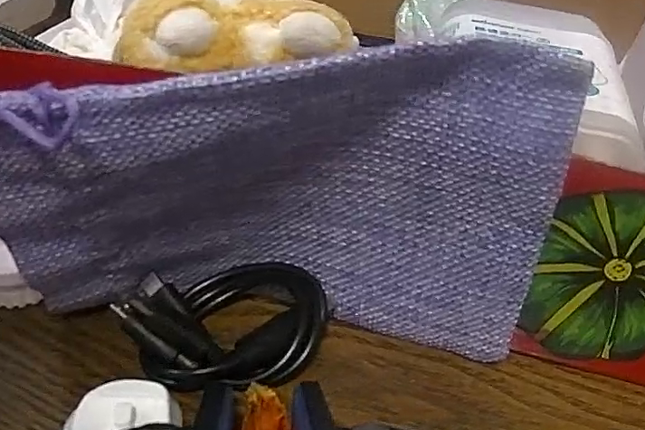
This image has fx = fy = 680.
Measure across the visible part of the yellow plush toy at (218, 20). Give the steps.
True size ≈ 9.1 cm
Edges: (120, 30), (332, 9)
Apparent size = √((332 − 120)² + (30 − 9)²) = 213 px
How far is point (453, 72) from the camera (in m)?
0.135
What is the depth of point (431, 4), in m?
0.299
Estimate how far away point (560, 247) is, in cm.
16.1
